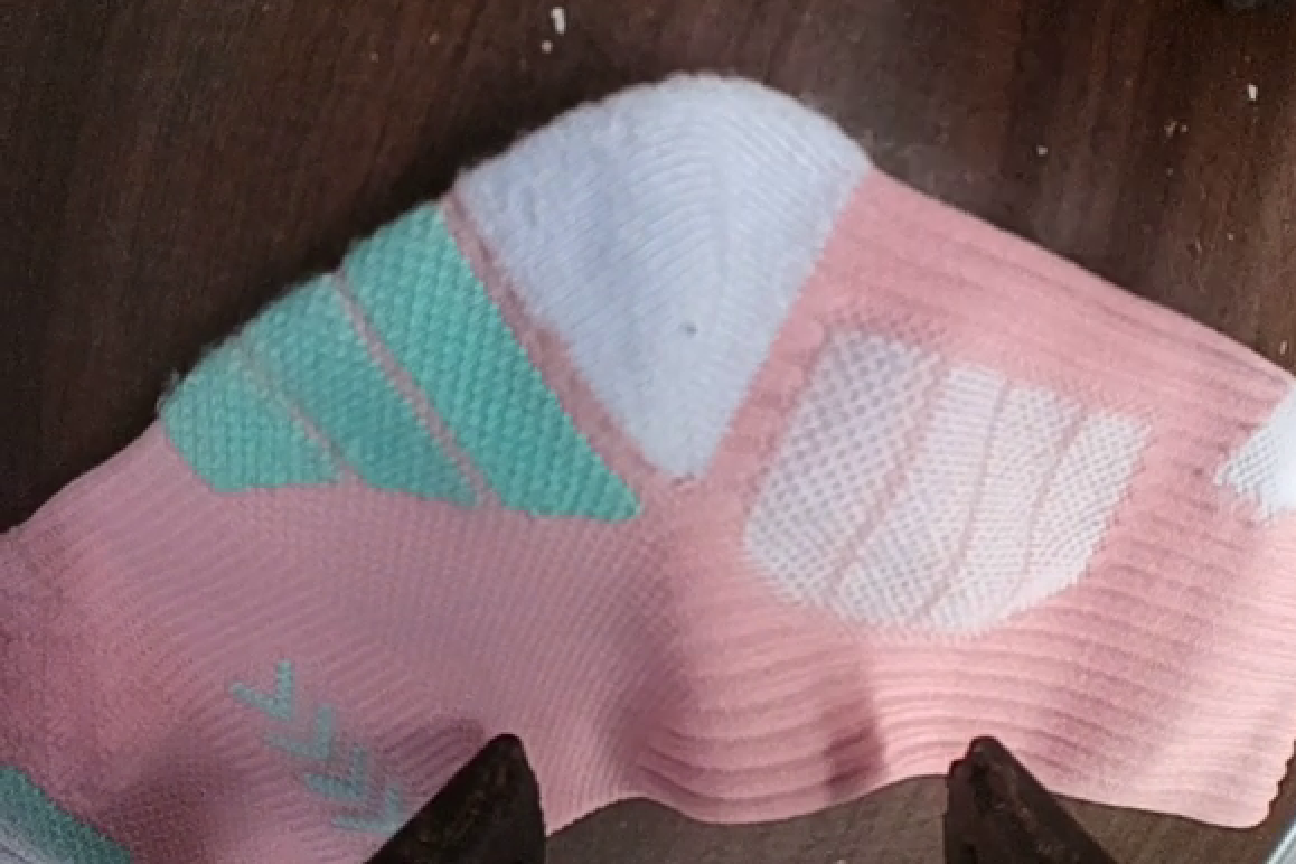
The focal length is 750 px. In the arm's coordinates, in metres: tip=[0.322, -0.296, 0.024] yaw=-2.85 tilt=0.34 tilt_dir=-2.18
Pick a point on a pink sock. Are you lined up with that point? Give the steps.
Pink sock: pixel (695, 462)
Going straight down, the gripper lands at: (743, 781)
Offset right in the image ≈ -0.006 m
Offset up in the image ≈ 0.046 m
Image right, in the arm's axes = (cos(yaw), sin(yaw)) = (cos(-2.85), sin(-2.85)) = (-0.958, -0.287)
Image up, in the arm's axes = (-sin(yaw), cos(yaw)) = (0.287, -0.958)
Move = offset right × image right + offset up × image up = -0.006 × (-0.958, -0.287) + 0.046 × (0.287, -0.958) = (0.019, -0.042) m
Goal = tip + move = (0.322, -0.296) + (0.019, -0.042) = (0.341, -0.338) m
Distance to move = √(0.019² + (-0.042)²) = 0.046 m
Lined up (within 0.02 m)? 0.046 ≥ 0.02, so no
